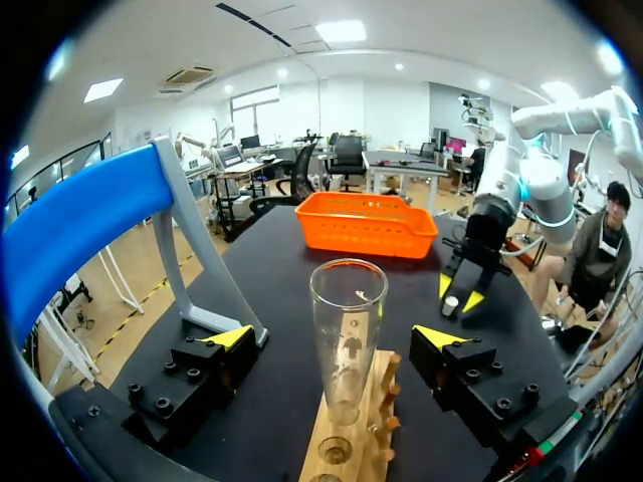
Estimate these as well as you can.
Give me the range from the camera to the spot at (270, 307). (Unit: m) Roughly is fine.
The distance from the camera to the spot at (270, 307) is 0.3 meters.

So how far away from us is the spot at (223, 107) in this picture (m)? Roughly is fine.
Measured from the camera, the spot at (223, 107) is 4.6 meters away.

Compare the depth of the test tube at (348, 320) and the spot at (160, 207). Which is farther?
Of the test tube at (348, 320) and the spot at (160, 207), the camera is farther from the spot at (160, 207).

